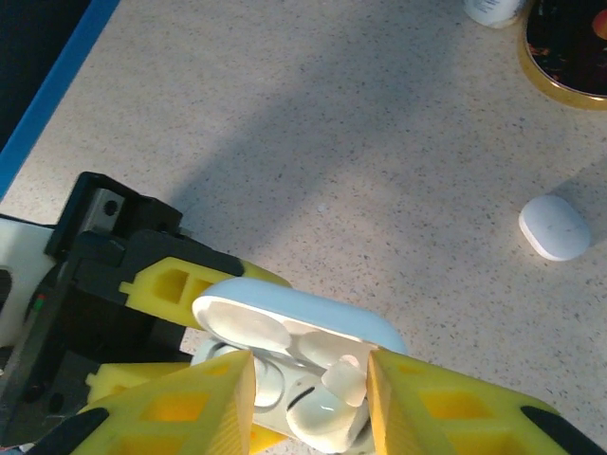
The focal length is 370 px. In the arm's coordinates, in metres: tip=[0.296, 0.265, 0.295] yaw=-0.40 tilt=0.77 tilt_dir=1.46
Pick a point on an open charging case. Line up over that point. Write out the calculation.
Open charging case: at (293, 320)
Spot straight below the gripper: (314, 367)
Offset right in the image ≈ -0.003 m
Offset up in the image ≈ 0.012 m
Image right, in the arm's axes = (cos(yaw), sin(yaw)) = (cos(-0.40), sin(-0.40)) = (0.921, -0.389)
Image up, in the arm's axes = (-sin(yaw), cos(yaw)) = (0.389, 0.921)
Move = offset right * image right + offset up * image up = -0.003 * (0.921, -0.389) + 0.012 * (0.389, 0.921) = (0.002, 0.012) m
Goal = tip + move = (0.296, 0.265) + (0.002, 0.012) = (0.298, 0.277) m
Distance to move = sqrt(0.002^2 + 0.012^2) = 0.012 m
Lined up before moving (within 0.02 m)? 0.012 < 0.02, so yes
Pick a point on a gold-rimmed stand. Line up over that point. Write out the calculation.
Gold-rimmed stand: at (569, 43)
Spot straight below the gripper: (314, 367)
Offset right in the image ≈ 0.189 m
Offset up in the image ≈ 0.274 m
Image right, in the arm's axes = (cos(yaw), sin(yaw)) = (cos(-0.40), sin(-0.40)) = (0.921, -0.389)
Image up, in the arm's axes = (-sin(yaw), cos(yaw)) = (0.389, 0.921)
Move = offset right * image right + offset up * image up = 0.189 * (0.921, -0.389) + 0.274 * (0.389, 0.921) = (0.281, 0.179) m
Goal = tip + move = (0.296, 0.265) + (0.281, 0.179) = (0.577, 0.444) m
Distance to move = sqrt(0.281^2 + 0.179^2) = 0.333 m
Lined up before moving (within 0.02 m)? 0.333 >= 0.02, so no
